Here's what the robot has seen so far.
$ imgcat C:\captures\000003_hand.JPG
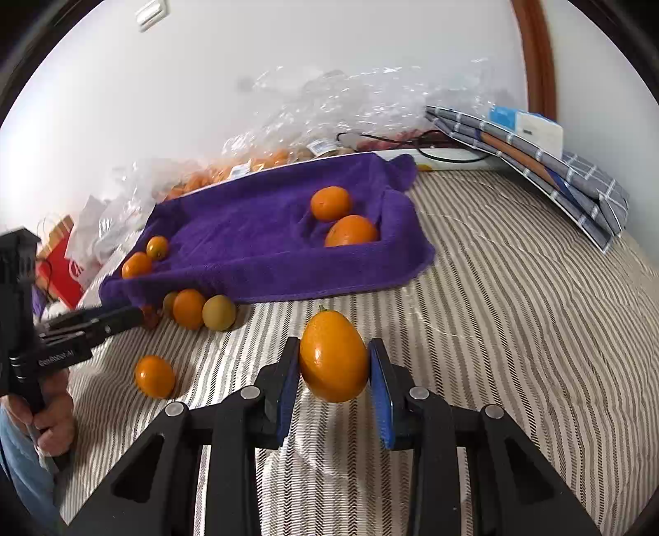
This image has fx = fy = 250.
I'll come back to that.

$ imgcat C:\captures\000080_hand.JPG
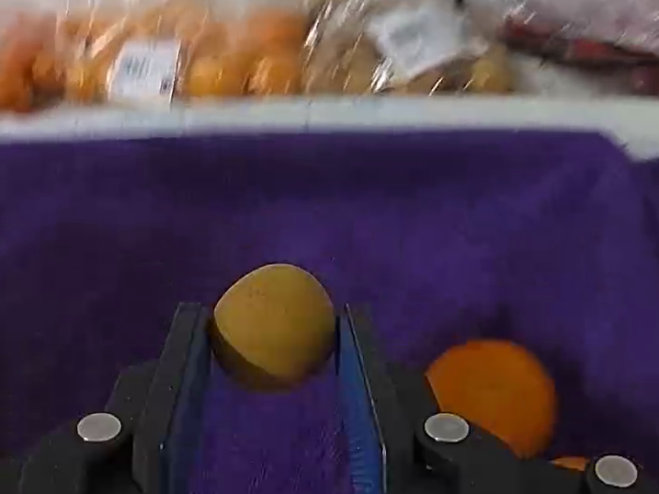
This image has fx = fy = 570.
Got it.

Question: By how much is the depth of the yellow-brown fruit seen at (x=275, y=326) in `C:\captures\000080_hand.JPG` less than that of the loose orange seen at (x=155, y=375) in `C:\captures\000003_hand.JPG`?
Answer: 0.024 meters

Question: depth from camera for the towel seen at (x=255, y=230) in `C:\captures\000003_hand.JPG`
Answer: Approx. 0.271 meters

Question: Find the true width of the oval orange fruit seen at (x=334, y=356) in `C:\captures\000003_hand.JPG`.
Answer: Approx. 0.030 meters

